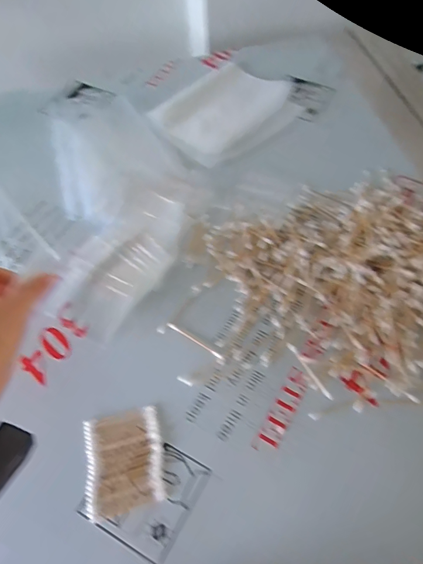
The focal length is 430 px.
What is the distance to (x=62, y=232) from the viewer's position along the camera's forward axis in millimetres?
558

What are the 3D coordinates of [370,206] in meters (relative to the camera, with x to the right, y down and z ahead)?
(0.193, -0.093, 0.528)

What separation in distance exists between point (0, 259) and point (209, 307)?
26.6 centimetres

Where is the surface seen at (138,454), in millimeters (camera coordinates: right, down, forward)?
(-71, 168, 419)

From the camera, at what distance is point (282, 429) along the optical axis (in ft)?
1.42

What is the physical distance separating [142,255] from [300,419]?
0.853ft

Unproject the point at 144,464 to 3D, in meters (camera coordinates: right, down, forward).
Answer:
(-0.064, 0.176, 0.415)

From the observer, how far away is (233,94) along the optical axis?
673 mm

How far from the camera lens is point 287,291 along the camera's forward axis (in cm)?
49.1

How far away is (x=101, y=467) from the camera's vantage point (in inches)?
16.29

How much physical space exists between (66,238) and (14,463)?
0.999 feet

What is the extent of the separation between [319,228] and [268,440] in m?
0.26

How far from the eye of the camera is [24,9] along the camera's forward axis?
0.73 m

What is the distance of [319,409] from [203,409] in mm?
118

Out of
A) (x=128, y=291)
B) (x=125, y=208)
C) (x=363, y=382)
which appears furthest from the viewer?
(x=125, y=208)

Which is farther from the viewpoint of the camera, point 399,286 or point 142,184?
point 142,184

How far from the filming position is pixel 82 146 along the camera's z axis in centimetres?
61.8

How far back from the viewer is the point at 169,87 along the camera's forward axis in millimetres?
693

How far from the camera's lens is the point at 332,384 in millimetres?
451

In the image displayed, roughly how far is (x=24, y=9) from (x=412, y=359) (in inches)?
31.90

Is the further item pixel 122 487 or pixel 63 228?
pixel 63 228

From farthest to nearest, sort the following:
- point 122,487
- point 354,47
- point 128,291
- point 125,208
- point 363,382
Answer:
point 354,47, point 125,208, point 128,291, point 363,382, point 122,487

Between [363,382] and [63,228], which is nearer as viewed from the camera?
[363,382]
